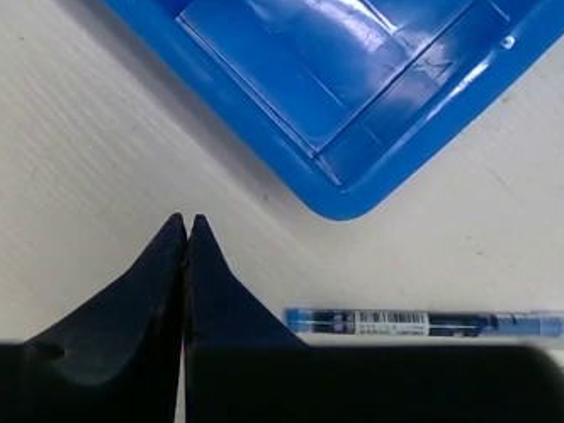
So how far away from us is the spot at (x=518, y=192) in this picture? Answer in a sentence.
The camera is separated from the spot at (x=518, y=192) by 280 mm.
Check: the spot at (x=119, y=38) nearer than 480 mm to camera? True or false?
true
If you stretched a string from the spot at (x=199, y=89) straight to the spot at (x=7, y=167), how long would it be? Answer in a sentence.
A straight line from the spot at (x=199, y=89) to the spot at (x=7, y=167) would be 127 mm long.
Which of the spot at (x=7, y=167) or the spot at (x=199, y=89) is the shorter distance from the camera? Answer in a sentence.
Of the spot at (x=7, y=167) and the spot at (x=199, y=89), the shallower in depth is the spot at (x=199, y=89).
Can you see whether the spot at (x=549, y=77) or the spot at (x=306, y=192) is farther from the camera? Answer in a sentence.
Of the spot at (x=549, y=77) and the spot at (x=306, y=192), the one with the larger depth is the spot at (x=549, y=77).
